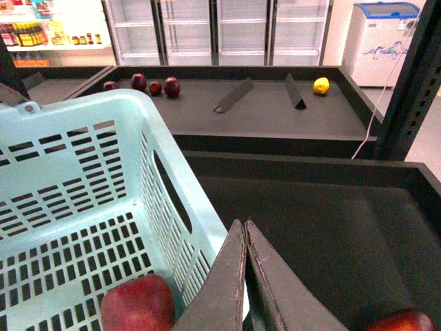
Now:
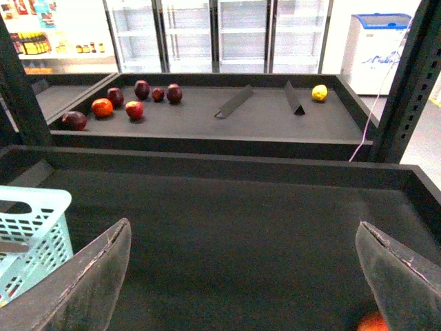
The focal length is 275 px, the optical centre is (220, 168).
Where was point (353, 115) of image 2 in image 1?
[356, 109]
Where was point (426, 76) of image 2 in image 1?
[435, 70]
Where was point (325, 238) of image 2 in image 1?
[327, 240]
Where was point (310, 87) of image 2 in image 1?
[311, 80]
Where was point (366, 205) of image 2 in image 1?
[369, 204]
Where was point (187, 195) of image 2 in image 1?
hidden
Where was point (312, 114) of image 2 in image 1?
[313, 107]
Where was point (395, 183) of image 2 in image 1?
[400, 182]
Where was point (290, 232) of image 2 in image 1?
[291, 233]
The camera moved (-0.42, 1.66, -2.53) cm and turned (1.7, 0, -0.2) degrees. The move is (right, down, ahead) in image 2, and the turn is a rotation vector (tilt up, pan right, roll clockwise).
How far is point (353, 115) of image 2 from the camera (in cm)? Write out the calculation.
Same point in image 1: (356, 109)
Lens distortion: small
With the camera's turn undone = (356, 109) rotated by (-1.7, 0, 0.2) degrees = (355, 118)
Parallax in y = 118 - 115 = 3 px, too small to triangulate
Estimated depth ≈ 113.5 cm
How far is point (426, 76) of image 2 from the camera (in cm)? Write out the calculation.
Same point in image 1: (435, 70)
Lens distortion: small
With the camera's turn undone = (435, 70) rotated by (-1.7, 0, 0.2) degrees = (433, 80)
Parallax in x = 433 - 426 = 7 px, too small to triangulate
Estimated depth ≈ 62.1 cm
